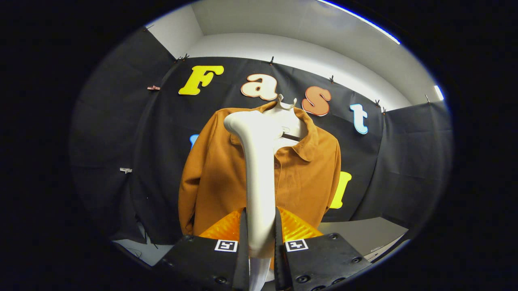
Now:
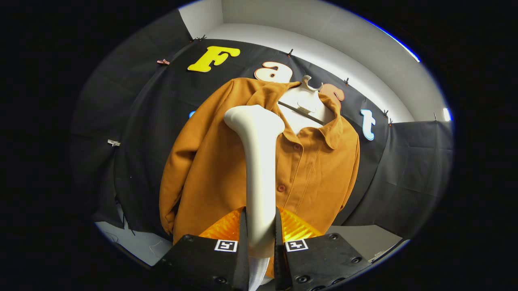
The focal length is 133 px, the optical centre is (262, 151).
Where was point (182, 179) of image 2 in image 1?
[194, 195]
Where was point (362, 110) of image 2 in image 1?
[352, 105]
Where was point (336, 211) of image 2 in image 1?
[322, 212]
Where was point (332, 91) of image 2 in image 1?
[318, 93]
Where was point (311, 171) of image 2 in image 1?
[291, 183]
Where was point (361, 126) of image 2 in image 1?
[352, 122]
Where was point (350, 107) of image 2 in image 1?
[339, 105]
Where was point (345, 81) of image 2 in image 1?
[330, 79]
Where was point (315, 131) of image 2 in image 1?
[290, 149]
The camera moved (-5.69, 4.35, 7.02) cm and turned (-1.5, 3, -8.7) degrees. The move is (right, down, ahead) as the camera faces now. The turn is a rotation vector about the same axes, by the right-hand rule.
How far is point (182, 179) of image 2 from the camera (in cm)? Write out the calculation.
Same point in image 1: (194, 195)
Lens distortion: too large to triangulate
Estimated depth ≈ 21.0 cm
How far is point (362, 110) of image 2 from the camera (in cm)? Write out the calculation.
Same point in image 1: (352, 105)
Lens distortion: too large to triangulate
Estimated depth ≈ 74.2 cm
